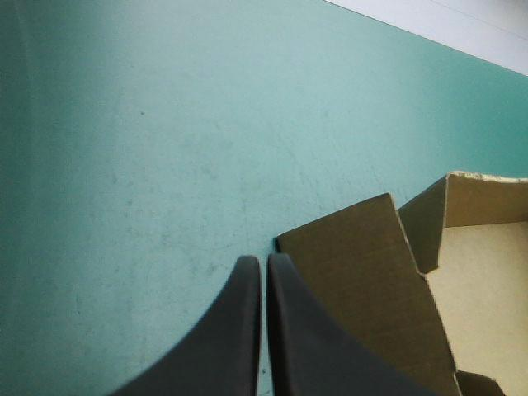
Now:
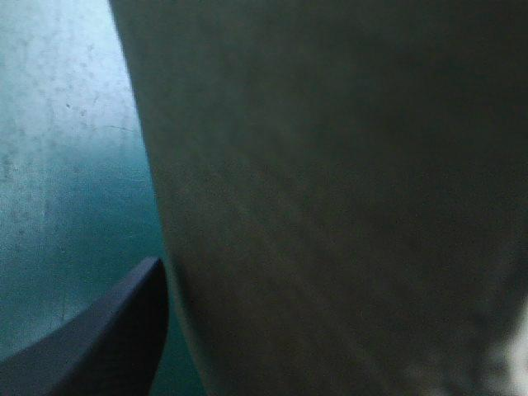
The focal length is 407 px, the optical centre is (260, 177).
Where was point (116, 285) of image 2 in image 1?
on the gripper
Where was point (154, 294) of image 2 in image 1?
on the gripper
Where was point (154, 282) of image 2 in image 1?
on the gripper
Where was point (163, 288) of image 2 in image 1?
on the gripper
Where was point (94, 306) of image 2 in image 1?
on the gripper
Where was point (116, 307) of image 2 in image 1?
on the gripper
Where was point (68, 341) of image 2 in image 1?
on the gripper
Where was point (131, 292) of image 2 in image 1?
on the gripper
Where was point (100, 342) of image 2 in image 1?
on the gripper
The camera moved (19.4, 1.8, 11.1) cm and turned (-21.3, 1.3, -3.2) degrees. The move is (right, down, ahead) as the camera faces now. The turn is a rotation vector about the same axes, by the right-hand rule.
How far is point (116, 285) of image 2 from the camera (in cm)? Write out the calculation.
In image 1: it moves with the camera, so can't triangulate
Estimated depth ≈ 9.6 cm
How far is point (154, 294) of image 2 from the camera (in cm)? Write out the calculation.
In image 1: it moves with the camera, so can't triangulate
Estimated depth ≈ 10.5 cm
